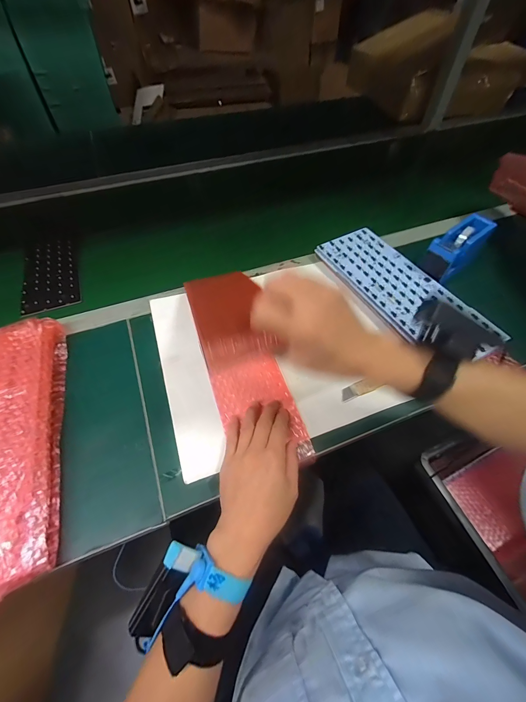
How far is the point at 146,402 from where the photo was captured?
38.7 centimetres

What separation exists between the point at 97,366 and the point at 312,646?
413 millimetres

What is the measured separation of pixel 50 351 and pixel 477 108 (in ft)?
4.814

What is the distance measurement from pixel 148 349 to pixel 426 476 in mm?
559

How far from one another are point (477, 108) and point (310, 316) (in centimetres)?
132.3

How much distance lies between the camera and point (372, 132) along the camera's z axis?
43.64 inches

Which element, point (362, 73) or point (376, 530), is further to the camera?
point (362, 73)

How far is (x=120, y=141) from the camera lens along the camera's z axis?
88.5cm

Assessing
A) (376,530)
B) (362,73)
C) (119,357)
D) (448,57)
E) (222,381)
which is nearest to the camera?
(222,381)

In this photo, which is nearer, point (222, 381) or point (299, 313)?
point (299, 313)

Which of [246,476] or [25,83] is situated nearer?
[246,476]

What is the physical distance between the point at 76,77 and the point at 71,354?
233.4cm

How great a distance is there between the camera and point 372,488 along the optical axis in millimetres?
608

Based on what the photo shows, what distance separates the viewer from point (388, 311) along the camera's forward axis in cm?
45.4

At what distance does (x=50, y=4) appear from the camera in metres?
1.522

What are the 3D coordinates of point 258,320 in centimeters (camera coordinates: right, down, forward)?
(-0.4, -2.6, 24.6)

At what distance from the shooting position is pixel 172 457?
348 millimetres

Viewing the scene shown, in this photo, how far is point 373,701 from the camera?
0.614ft

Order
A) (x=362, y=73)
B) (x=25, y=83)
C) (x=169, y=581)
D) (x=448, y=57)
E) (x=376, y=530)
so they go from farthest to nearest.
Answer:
(x=25, y=83) > (x=362, y=73) > (x=448, y=57) > (x=376, y=530) > (x=169, y=581)

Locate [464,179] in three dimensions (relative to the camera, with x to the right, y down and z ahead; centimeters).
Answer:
(75.2, -64.1, 108.6)

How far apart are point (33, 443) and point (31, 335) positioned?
0.165 metres

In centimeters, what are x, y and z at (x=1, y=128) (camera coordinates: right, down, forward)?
(-128.1, -108.8, 142.7)

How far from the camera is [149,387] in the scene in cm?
39.7
